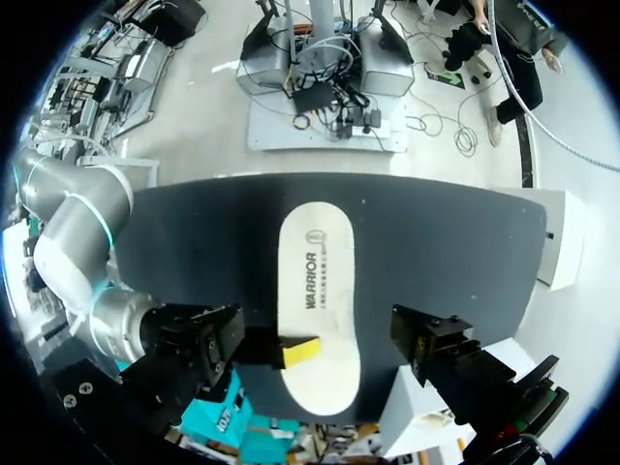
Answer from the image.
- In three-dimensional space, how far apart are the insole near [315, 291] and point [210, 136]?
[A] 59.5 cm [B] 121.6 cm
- B
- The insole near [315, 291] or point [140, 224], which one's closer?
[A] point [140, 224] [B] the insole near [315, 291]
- B
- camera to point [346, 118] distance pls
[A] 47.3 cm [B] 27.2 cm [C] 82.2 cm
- C
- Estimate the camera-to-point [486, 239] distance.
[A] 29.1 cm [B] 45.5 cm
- A
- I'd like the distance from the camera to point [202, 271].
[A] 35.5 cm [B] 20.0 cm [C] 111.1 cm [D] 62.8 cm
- A
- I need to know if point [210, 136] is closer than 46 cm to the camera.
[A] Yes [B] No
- B
